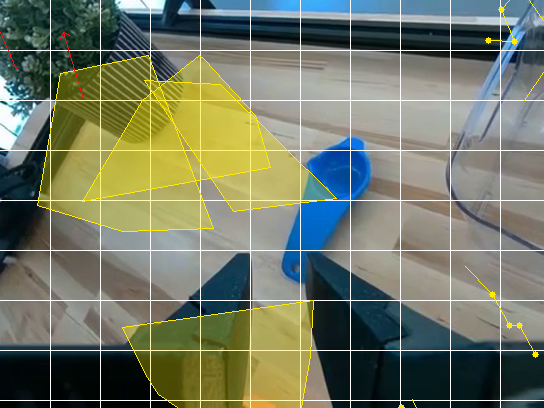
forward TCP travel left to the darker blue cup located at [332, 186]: 22.3 cm
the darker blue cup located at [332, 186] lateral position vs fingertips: right by 6.6 cm
